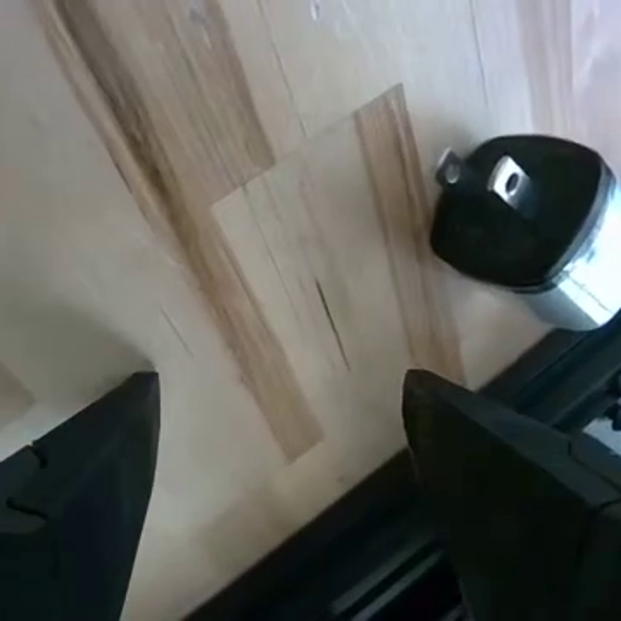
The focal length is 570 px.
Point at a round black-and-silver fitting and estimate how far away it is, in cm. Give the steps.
Pixel: (539, 228)
Opposite edges: (503, 287), (582, 145)
Size in pixels = sqrt((582 - 503)^2 + (287 - 145)^2) = 162 px
Physical size: about 2.9 cm
Distance = focal length * physical size / size in pixels = 570 * 2.9 / 162 = 10.2 cm
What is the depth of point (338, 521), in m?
0.148
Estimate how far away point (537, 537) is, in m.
0.067
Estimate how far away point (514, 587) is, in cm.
7.2
